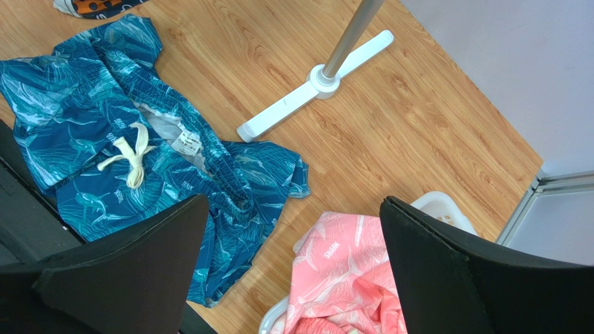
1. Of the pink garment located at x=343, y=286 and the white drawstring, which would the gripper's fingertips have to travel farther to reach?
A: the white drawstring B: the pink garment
A
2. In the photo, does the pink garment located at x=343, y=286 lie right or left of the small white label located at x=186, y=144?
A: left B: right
B
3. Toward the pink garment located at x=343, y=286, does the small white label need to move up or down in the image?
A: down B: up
A
